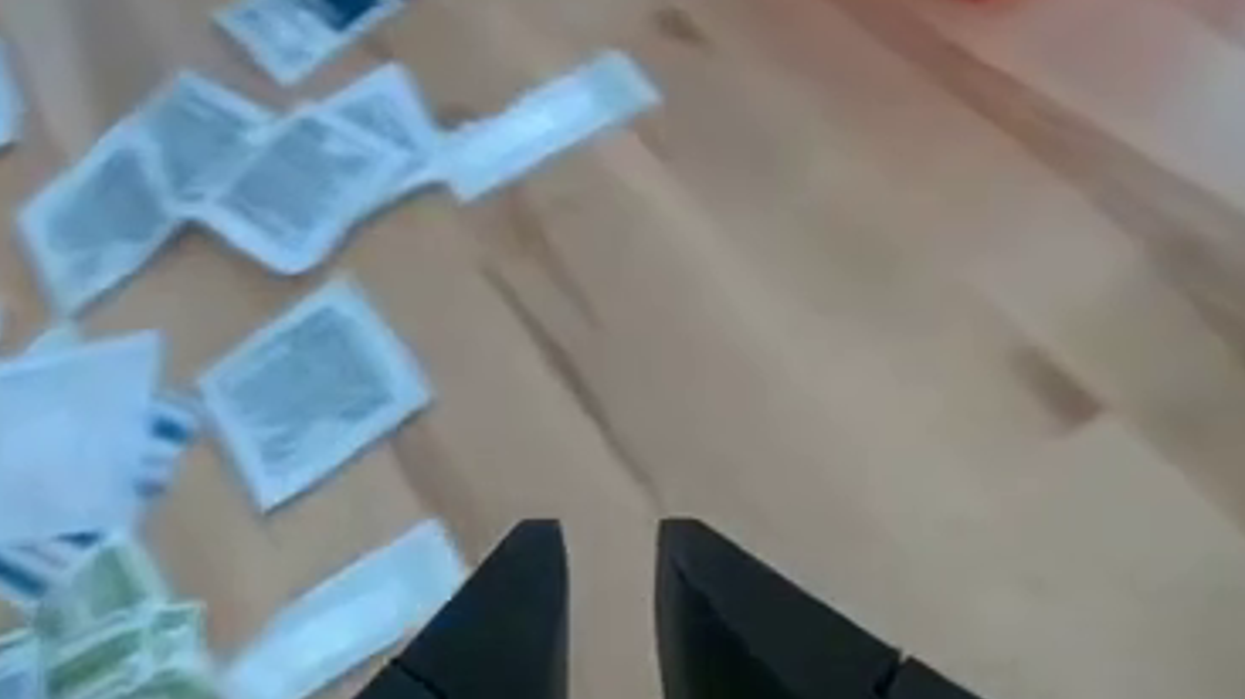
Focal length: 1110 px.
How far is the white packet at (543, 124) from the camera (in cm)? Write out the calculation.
Real size ≈ 5.9 cm
Edges: (450, 175), (641, 72)
Size in the image = √((641 − 450)² + (175 − 72)²) = 217 px
Depth = focal length × real size / size in the image = 1110 × 5.9 / 217 = 30.2 cm
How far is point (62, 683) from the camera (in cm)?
25.5
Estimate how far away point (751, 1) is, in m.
0.303
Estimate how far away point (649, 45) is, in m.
0.305
